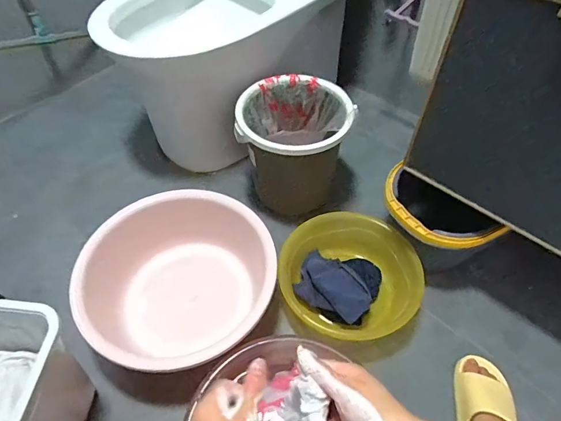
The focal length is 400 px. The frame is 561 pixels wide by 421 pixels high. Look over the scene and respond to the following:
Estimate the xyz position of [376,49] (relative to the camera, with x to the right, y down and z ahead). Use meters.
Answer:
(0.288, -0.483, 1.203)

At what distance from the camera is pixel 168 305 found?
89.4 centimetres

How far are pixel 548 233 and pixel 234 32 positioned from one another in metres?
0.76

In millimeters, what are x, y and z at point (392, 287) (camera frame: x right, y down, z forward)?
(241, 165, 862)

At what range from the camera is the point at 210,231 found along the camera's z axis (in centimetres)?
85.3

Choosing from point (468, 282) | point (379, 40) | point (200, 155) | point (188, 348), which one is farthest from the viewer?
point (379, 40)

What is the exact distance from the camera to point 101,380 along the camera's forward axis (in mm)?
769

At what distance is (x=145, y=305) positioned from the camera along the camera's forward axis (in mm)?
911

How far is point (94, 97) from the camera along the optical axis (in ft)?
4.30

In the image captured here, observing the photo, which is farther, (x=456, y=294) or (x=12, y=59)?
(x=12, y=59)

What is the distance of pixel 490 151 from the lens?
26.71 inches

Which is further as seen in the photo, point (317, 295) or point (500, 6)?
point (317, 295)

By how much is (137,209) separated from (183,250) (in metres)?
0.25

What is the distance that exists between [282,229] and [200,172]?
292 mm

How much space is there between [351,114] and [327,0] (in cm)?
34.0

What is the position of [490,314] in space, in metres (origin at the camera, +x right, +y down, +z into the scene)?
(0.449, 0.222, 0.856)

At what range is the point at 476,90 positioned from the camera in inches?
25.05

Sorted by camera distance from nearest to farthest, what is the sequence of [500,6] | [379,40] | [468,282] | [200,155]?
[500,6], [468,282], [200,155], [379,40]

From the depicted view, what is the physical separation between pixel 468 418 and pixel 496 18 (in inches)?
26.03

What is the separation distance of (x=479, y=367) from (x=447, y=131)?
0.46 metres

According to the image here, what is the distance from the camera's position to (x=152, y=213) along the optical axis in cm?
81.7

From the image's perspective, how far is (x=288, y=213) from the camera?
1.00 meters
